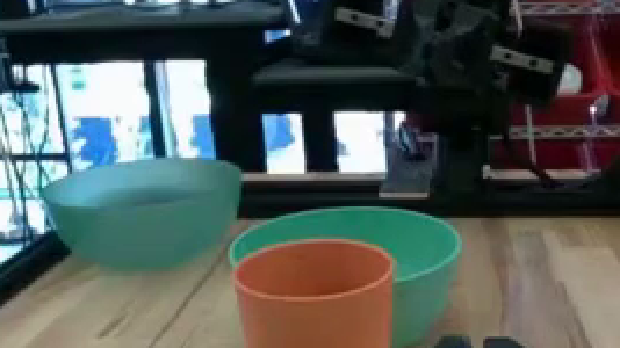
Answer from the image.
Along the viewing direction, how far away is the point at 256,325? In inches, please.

I'd estimate 13.4 in.

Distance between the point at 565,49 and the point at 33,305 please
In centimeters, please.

Best guess: 45.5 cm.

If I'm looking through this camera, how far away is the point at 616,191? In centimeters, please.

About 73.1 cm.

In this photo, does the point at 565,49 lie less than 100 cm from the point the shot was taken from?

Yes

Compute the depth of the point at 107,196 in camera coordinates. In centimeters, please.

74.6 cm or so.

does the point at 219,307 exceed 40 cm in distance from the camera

Yes

